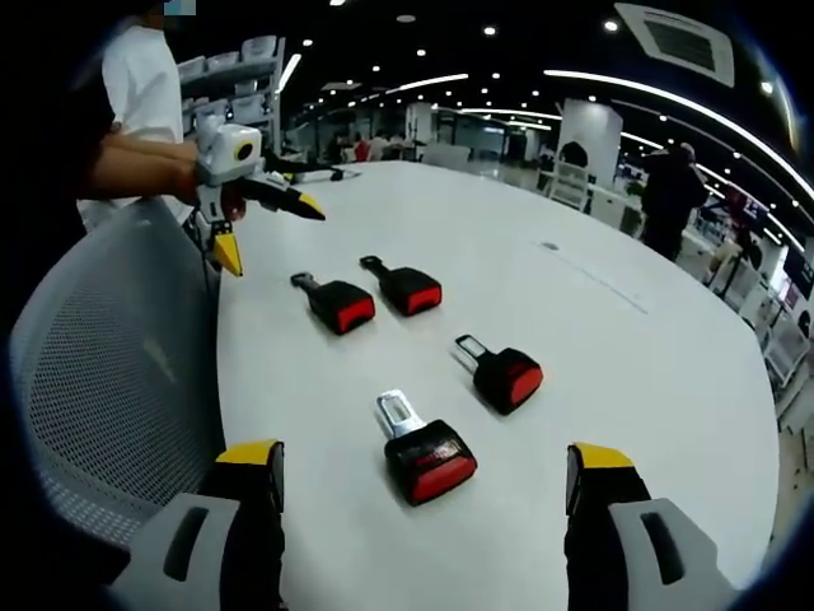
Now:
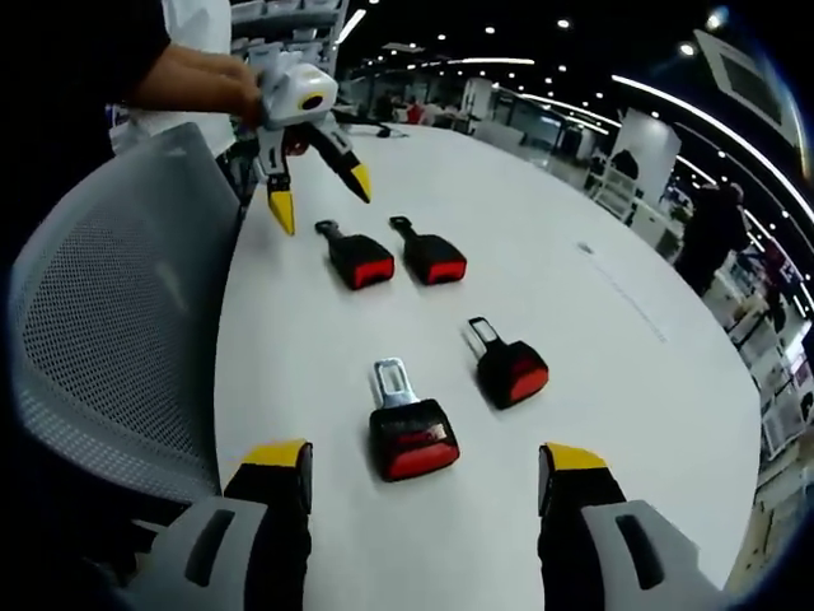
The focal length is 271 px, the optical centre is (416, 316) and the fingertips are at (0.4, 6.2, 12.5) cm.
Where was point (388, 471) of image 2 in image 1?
[413, 495]
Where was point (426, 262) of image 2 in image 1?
[404, 295]
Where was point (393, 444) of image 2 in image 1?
[412, 470]
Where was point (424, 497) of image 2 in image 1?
[451, 512]
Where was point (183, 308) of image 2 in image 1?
[173, 379]
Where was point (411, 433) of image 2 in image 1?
[426, 455]
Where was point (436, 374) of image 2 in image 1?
[436, 397]
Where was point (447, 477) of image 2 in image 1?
[470, 489]
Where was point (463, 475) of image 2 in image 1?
[485, 483]
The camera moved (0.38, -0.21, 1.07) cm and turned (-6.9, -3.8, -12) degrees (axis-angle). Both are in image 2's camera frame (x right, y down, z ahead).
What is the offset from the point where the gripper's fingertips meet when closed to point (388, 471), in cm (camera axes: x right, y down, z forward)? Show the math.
In image 1: (413, 495)
Lens distortion: too large to triangulate
Depth: about 14.9 cm
Right of the camera: about -1.7 cm
Down from the camera: about 9.7 cm
Offset = (right, down, depth) - fingertips = (-1.7, 9.7, 14.9) - (0.4, 6.2, 12.5) = (-2.1, 3.5, 2.4) cm
Would the fingertips close on that exact spot? no
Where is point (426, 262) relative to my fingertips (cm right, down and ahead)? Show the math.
In image 1: (404, 295)
Lens distortion: small
Without the rotation = (404, 295) rotated by (6.9, 3.8, 12) degrees = (430, 262)
Disparity in x = 430 - 426 = 4 px, too small to triangulate
Depth: about 28.1 cm
Right of the camera = (x - centre x) * depth / focal length = (426 - 416) * 28.1 / 271 = 1.0 cm
Down from the camera = (y - centre y) * depth / focal length = (262 - 316) * 28.1 / 271 = -5.6 cm
Offset = (right, down, depth) - fingertips = (1.0, -5.6, 28.1) - (0.4, 6.2, 12.5) = (0.6, -11.8, 15.6) cm
Would the fingertips close on that exact spot? no
